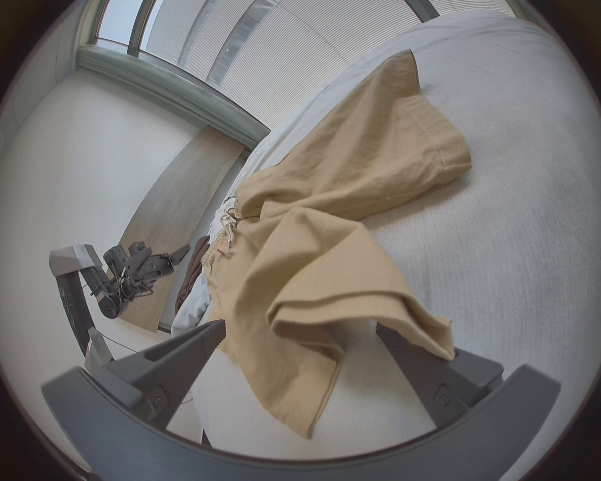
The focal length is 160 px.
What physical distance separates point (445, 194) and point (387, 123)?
0.334ft

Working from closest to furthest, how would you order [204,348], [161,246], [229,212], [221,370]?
[204,348] → [221,370] → [229,212] → [161,246]

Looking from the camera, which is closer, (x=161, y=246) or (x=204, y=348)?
(x=204, y=348)

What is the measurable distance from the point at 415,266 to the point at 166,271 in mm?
397

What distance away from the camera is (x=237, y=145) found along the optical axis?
3.967 ft

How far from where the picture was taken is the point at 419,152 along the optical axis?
84mm

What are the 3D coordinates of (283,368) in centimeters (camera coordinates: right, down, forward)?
(-1.3, 9.9, 10.6)

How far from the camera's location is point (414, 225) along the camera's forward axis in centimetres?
9.0

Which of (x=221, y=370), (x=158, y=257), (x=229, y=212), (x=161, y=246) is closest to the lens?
(x=221, y=370)

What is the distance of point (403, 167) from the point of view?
0.091 m

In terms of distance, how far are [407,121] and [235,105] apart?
57.54 inches

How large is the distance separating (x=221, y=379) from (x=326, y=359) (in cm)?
19.7

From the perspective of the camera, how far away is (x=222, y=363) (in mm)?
194

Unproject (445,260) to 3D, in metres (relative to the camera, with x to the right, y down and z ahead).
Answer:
(0.078, 0.010, 0.068)

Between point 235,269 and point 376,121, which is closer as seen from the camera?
point 376,121

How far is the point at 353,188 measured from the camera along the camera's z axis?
0.371ft

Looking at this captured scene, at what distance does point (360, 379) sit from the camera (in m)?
0.073

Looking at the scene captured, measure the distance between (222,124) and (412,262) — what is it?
1.505 metres

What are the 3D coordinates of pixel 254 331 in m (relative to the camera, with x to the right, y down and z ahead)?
(-0.034, 0.067, 0.108)

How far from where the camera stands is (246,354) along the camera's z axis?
0.108 metres

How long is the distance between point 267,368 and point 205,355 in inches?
2.35

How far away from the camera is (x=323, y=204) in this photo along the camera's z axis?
131 millimetres
